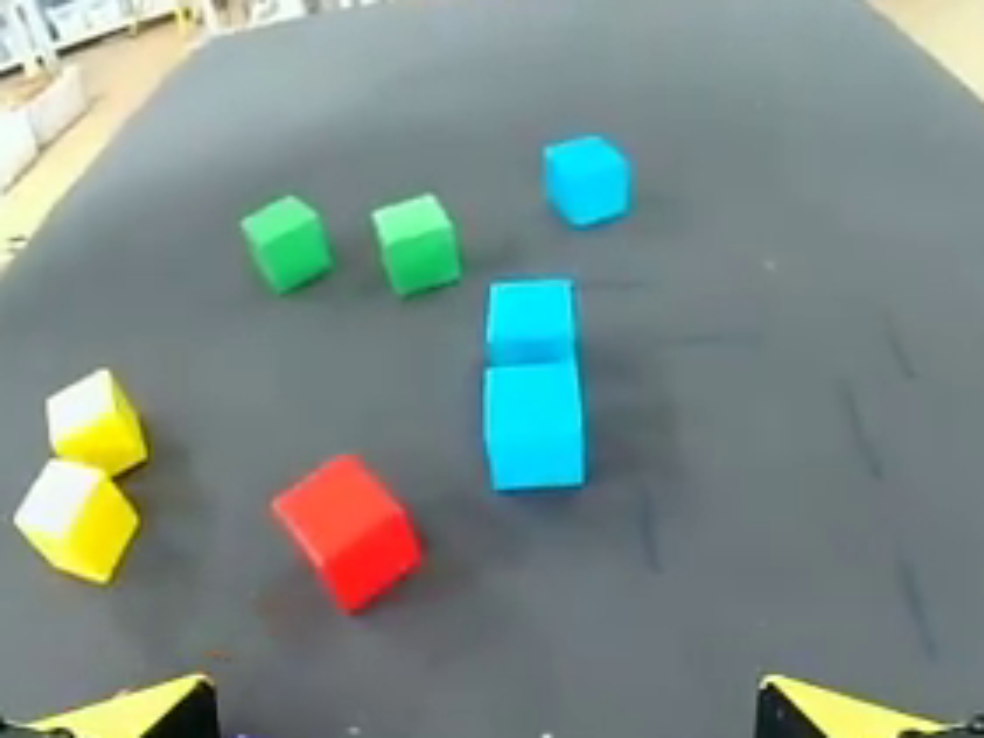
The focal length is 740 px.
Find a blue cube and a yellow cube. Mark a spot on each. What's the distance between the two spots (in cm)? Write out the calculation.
Blue cube: at (534, 403), depth ≈ 23.2 cm
Yellow cube: at (75, 515), depth ≈ 22.0 cm
Difference across the image ≈ 16.0 cm
Depth difference = 23.2 - 22.0 = 1.2 cm
Straight-line distance = sqrt(difference across the image^2 + depth difference^2) = sqrt(16.0^2 + 1.2^2) = 16.0 cm
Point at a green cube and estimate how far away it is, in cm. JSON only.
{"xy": [285, 236], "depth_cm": 32.1}
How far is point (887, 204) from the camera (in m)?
0.341
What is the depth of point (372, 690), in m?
0.204
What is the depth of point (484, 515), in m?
0.242
